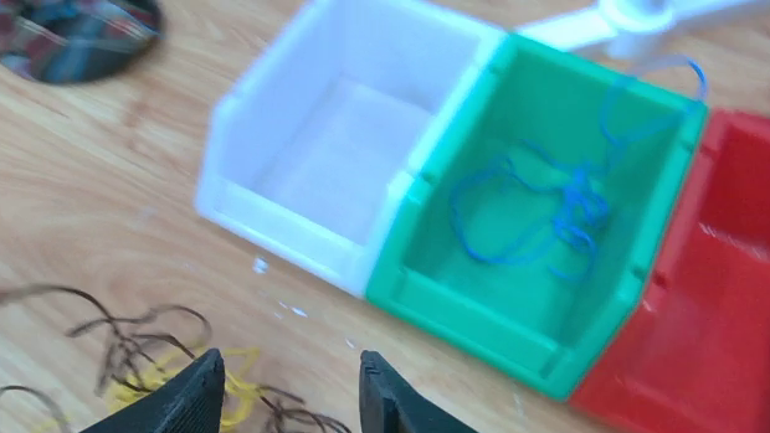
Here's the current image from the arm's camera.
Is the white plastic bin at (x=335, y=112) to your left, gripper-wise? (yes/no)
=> no
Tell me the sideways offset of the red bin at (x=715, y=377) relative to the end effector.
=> 241 millimetres right
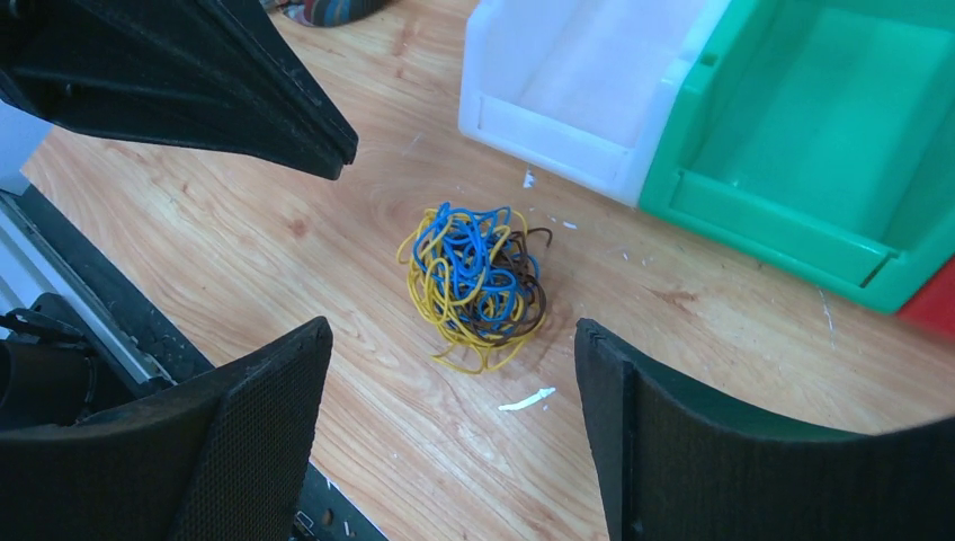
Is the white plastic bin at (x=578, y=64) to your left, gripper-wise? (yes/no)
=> no
